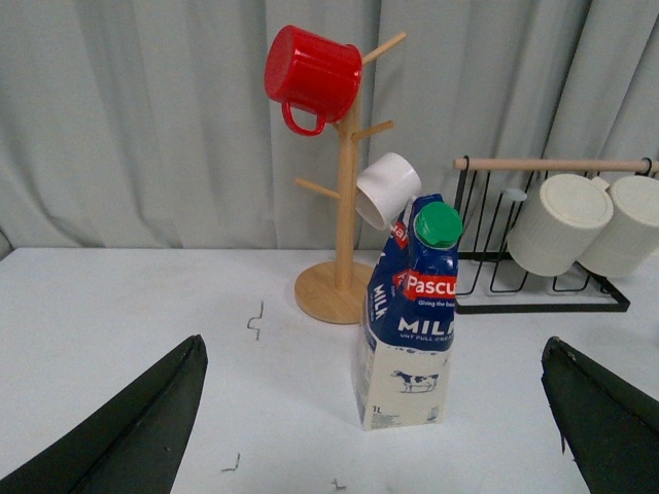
Query: Lateral offset, tool tip to the cup at x=312, y=76, in m? Answer in JSON. Count right as positive.
Result: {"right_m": -0.02}
Query: Quick check: the green cap at x=438, y=225 or the wooden mug tree at x=331, y=290, which is closer to the claw? Answer in JSON.
Result: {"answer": "green cap"}
Query: How far is the small white mug at x=568, y=210 from where the fingertips are, in m? Answer in JSON.
Result: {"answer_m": 0.40}
Query: Would moving the gripper 0.7 m in its pointing direction leave it still before the cup at x=312, y=76? Answer in JSON.
Result: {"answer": false}
